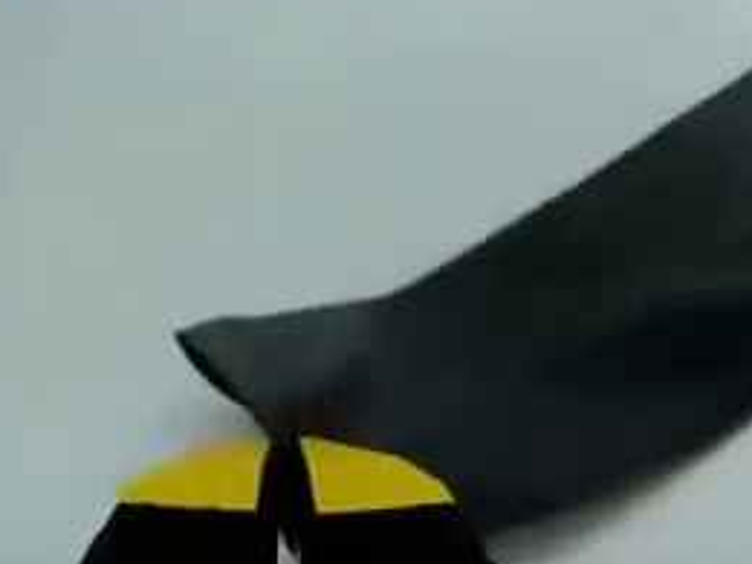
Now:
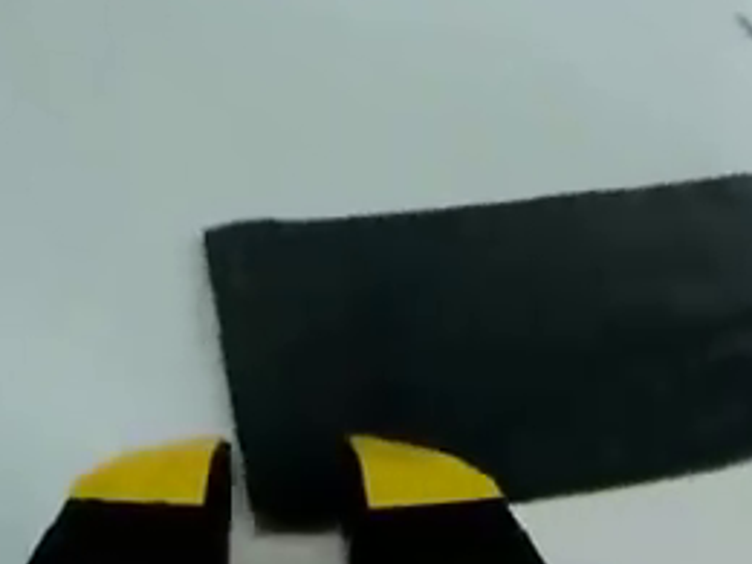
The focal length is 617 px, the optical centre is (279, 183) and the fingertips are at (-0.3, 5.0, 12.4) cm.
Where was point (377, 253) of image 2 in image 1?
[341, 327]
